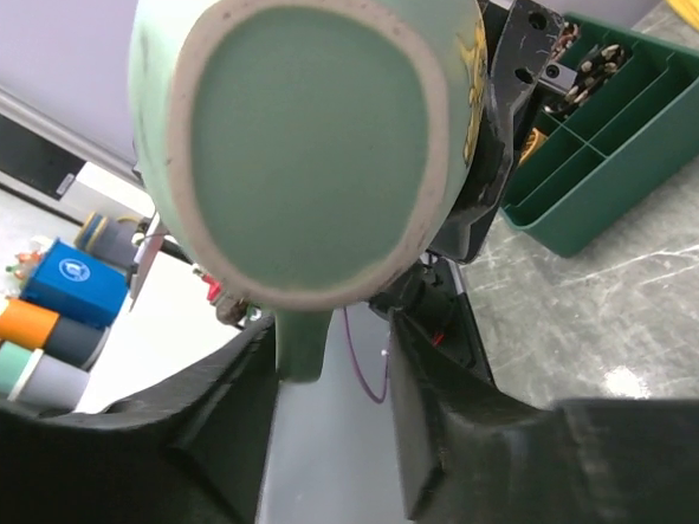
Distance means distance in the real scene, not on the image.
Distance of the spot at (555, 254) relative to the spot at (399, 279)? It's about 19.1 centimetres.
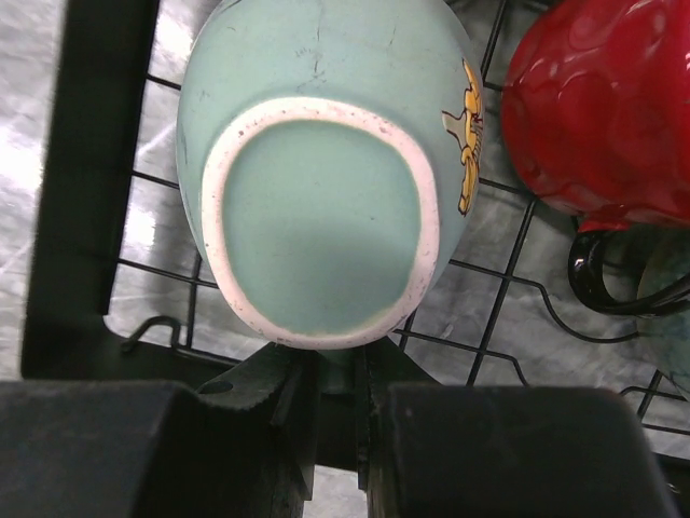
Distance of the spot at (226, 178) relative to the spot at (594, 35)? It's about 10.8 centimetres.
